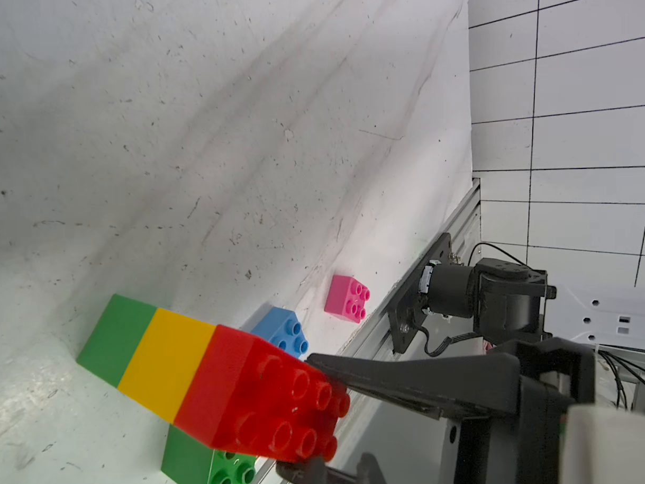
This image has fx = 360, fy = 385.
Question: Estimate the real-world distance between the spot at x=126, y=155 and the spot at x=7, y=217. I need it in millimeters.
Answer: about 51 millimeters

Question: Distance from camera to the spot at x=634, y=120 minus distance to the spot at x=126, y=155: what is it in millimeters?
Answer: about 346 millimeters

Question: If I'm looking through this camera, how far away is the spot at x=439, y=181 in millimeters?
Answer: about 529 millimeters

Question: Say the depth of the spot at x=326, y=263. I need it in millimeters.
Answer: about 304 millimeters

Question: Depth of the spot at x=154, y=153 from the viewer in millimeters?
Answer: about 180 millimeters

